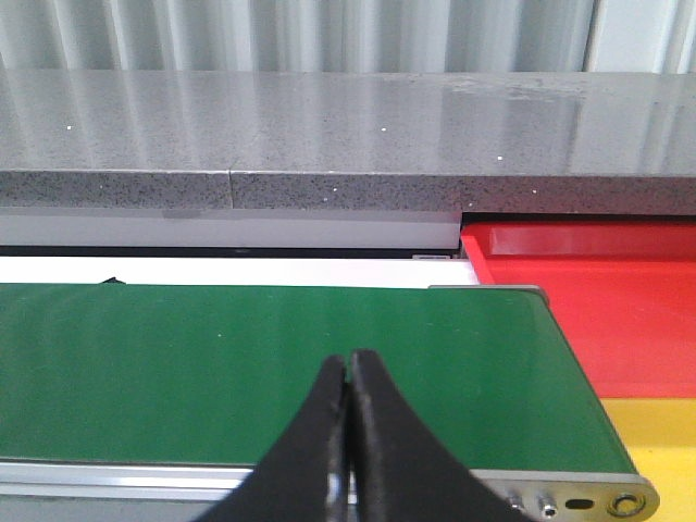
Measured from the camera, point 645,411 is 0.32 m away.
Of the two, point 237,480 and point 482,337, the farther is point 482,337.
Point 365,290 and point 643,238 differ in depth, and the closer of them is point 365,290.
